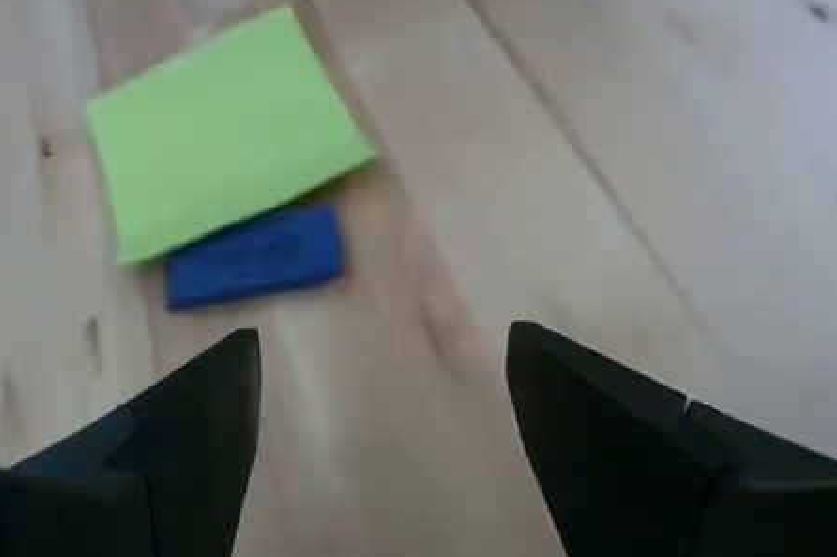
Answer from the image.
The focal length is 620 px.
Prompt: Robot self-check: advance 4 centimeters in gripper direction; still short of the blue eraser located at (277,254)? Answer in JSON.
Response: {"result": true}

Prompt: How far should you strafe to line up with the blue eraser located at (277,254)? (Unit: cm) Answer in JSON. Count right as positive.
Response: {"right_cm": -2.5}

